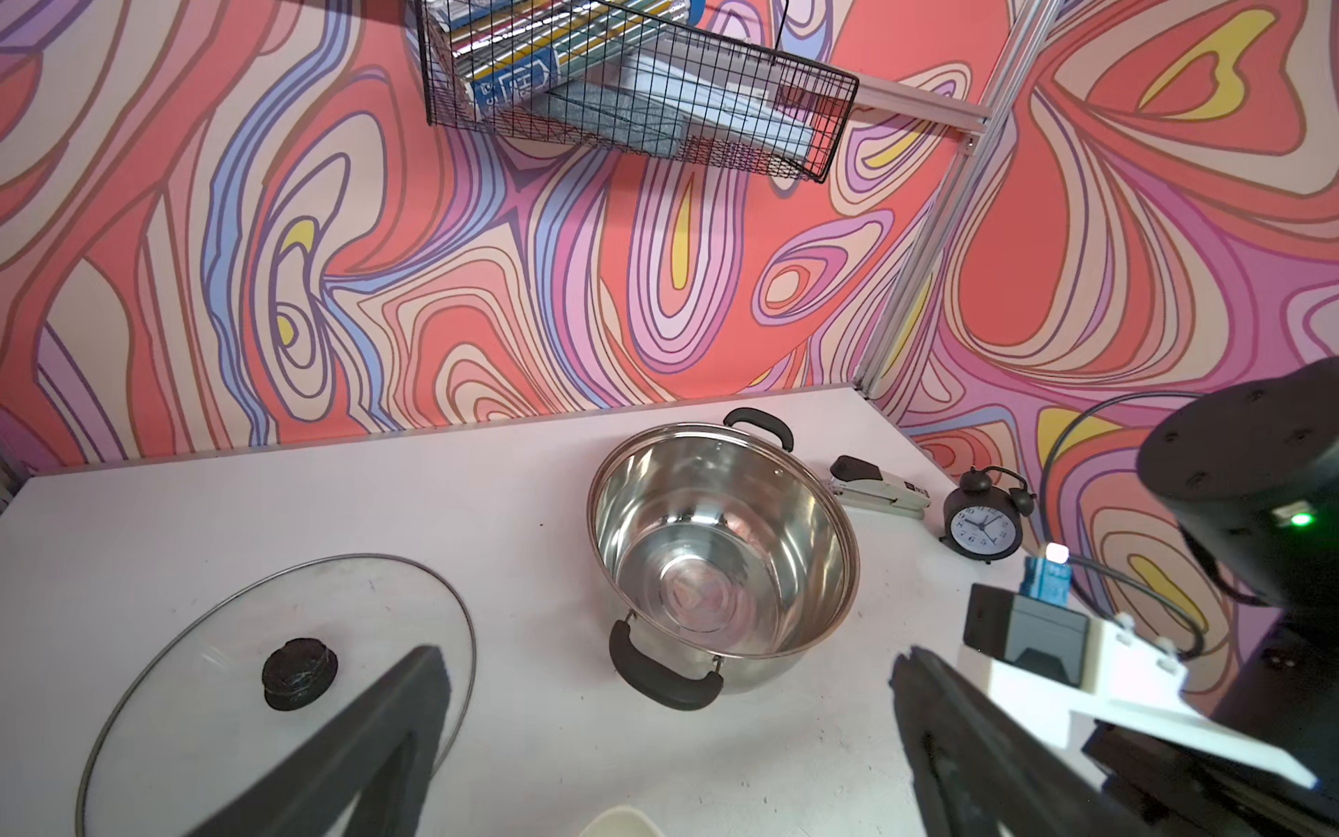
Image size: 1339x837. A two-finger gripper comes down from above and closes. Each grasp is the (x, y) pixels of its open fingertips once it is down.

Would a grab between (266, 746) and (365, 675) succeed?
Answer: No

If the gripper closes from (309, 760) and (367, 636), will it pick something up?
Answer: No

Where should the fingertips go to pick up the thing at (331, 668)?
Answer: [[254, 720], [351, 654]]

